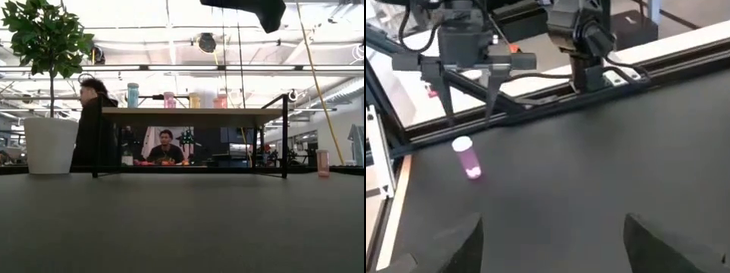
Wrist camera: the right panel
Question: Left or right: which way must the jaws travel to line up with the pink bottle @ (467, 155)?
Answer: Easy: left.

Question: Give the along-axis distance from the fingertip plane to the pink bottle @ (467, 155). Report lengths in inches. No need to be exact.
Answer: That'd be 13 in.

